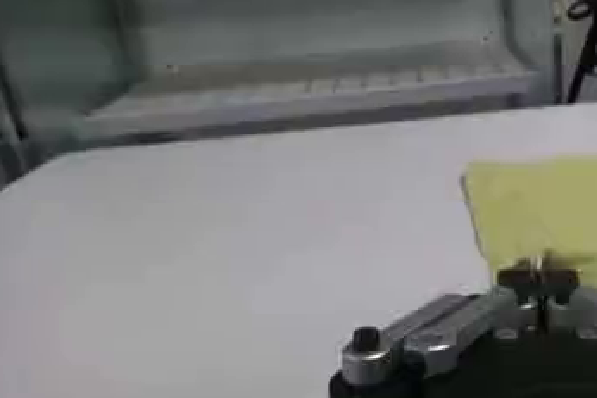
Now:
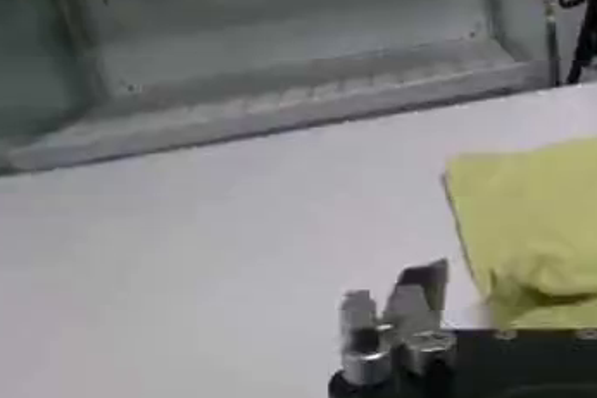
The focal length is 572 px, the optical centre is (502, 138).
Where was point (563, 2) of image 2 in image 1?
[571, 14]
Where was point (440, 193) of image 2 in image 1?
[459, 194]
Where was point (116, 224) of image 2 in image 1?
[202, 198]
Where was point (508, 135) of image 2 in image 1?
[514, 146]
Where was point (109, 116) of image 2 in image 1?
[154, 93]
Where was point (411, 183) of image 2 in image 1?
[436, 182]
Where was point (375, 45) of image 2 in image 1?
[394, 42]
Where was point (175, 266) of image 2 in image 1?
[258, 234]
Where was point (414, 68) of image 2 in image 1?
[431, 68]
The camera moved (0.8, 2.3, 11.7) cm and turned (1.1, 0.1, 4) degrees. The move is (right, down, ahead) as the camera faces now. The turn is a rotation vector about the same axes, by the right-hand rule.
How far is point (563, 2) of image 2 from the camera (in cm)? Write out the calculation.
Same point in image 1: (571, 14)
Lens distortion: small
With the camera's turn undone = (571, 14) rotated by (-1.1, -0.1, -4) degrees = (561, 21)
Parallax in y = 21 - 2 = 19 px
Pixels from centre = 21 - 138 = -117 px
Depth = (focal length × move down - pixels from centre × move ahead) / parallax = (572 × 2.3 - (-117) × 11.7) / 19 = (1315.6 - (-1368.9)) / 19 = 2684.5 / 19 = 141.3 cm
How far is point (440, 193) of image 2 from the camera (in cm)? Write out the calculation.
Same point in image 1: (459, 194)
Lens distortion: small
With the camera's turn undone = (459, 194) rotated by (-1.1, -0.1, -4) degrees = (462, 208)
Parallax in x = 462 - 440 = 22 px
Pixels from centre = 462 - 502 = -40 px
Depth = (focal length × move right - pixels from centre × move ahead) / parallax = (572 × 0.8 - (-40) × 11.7) / 22 = (457.6 - (-468)) / 22 = 925.6 / 22 = 42.1 cm
